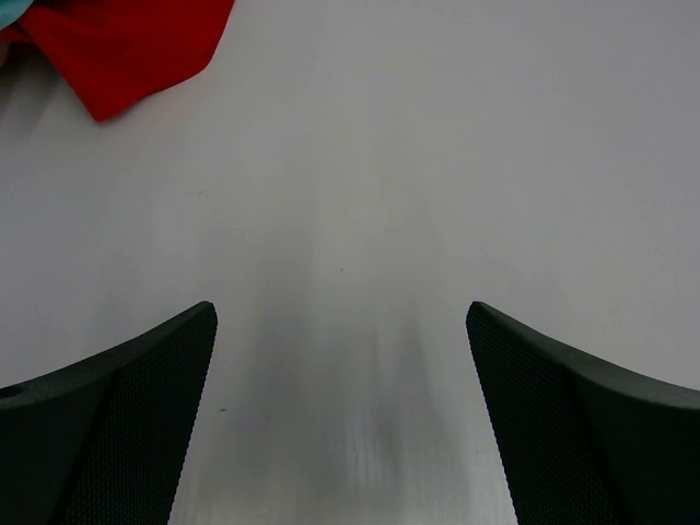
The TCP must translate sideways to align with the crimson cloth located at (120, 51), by 4.5 inches left.
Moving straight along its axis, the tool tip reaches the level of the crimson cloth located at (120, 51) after 5.6 inches.
